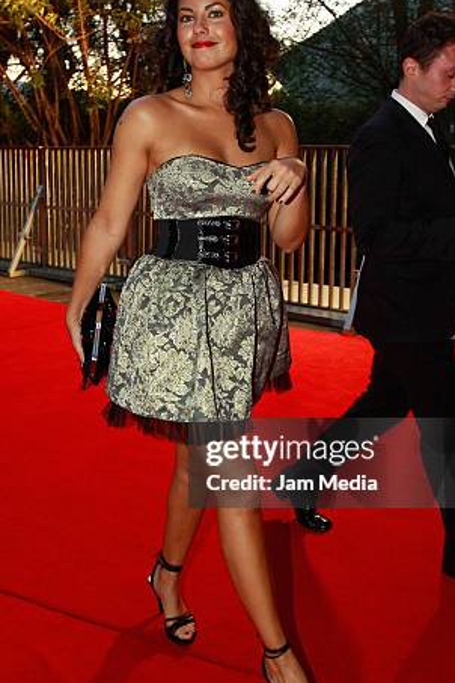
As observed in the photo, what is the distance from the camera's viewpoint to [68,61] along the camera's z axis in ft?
39.1

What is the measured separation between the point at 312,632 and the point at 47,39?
1007 centimetres

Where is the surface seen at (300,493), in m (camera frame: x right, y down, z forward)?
(0.24, 0.49, 3.01)

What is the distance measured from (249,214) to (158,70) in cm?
43

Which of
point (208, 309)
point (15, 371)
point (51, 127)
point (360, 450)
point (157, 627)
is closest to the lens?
point (208, 309)

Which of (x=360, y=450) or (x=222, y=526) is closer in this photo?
(x=222, y=526)

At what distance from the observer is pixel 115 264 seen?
930 cm

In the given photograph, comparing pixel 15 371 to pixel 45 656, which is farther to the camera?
pixel 15 371

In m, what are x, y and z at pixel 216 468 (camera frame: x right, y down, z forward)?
(-0.02, 0.28, 2.04)

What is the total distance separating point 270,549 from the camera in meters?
2.85

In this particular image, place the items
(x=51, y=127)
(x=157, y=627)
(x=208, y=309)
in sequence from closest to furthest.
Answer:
(x=208, y=309), (x=157, y=627), (x=51, y=127)

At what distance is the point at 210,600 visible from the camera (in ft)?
8.32

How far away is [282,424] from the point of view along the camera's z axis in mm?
4123

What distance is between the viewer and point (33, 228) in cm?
958

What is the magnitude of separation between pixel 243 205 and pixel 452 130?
11.8 metres

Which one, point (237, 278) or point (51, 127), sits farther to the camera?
point (51, 127)

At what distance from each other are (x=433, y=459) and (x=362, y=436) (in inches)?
15.1

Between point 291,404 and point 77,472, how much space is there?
4.30 feet

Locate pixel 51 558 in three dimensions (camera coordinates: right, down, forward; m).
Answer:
(-0.52, 0.64, 2.79)

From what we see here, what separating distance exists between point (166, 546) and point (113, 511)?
828 millimetres

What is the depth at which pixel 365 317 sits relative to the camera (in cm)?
270

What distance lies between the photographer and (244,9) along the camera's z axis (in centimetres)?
206

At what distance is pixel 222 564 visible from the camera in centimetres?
277
